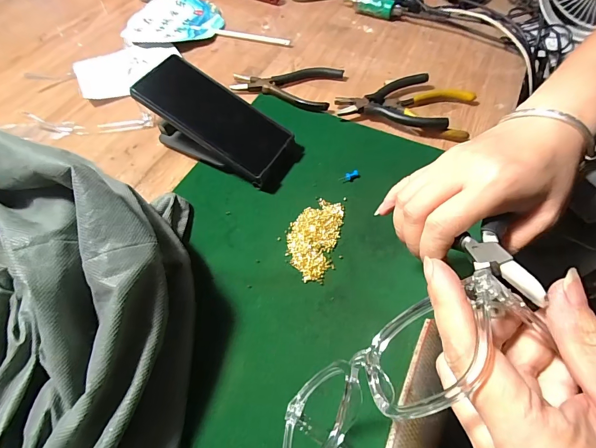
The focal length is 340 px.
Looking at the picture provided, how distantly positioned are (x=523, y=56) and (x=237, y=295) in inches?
19.95

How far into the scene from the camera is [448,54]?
0.492 meters

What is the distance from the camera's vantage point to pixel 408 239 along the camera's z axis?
21.7 cm

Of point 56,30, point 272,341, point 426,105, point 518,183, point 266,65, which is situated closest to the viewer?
point 518,183

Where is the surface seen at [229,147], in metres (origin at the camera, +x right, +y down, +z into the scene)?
(-0.071, -0.079, 0.353)

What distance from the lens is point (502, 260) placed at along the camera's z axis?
0.163m

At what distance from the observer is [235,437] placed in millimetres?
244

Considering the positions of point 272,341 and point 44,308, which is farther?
point 272,341

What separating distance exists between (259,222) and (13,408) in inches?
8.97

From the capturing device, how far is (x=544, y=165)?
184 mm

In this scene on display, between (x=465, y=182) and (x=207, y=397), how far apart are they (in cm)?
23.7

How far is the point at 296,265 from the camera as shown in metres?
0.314

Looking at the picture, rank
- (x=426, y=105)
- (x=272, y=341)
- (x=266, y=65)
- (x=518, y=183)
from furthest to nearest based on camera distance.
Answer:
(x=266, y=65), (x=426, y=105), (x=272, y=341), (x=518, y=183)

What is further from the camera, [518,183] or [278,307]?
[278,307]

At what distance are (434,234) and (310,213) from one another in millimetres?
165

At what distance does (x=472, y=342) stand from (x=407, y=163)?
0.914 feet

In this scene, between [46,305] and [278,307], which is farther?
[278,307]

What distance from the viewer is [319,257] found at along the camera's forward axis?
0.317 metres

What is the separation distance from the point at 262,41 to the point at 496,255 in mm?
482

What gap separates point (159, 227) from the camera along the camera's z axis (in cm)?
29.0

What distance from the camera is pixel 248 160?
353mm

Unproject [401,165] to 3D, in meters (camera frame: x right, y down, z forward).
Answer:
(0.113, -0.064, 0.373)

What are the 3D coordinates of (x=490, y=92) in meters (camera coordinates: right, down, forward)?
(0.250, -0.170, 0.439)
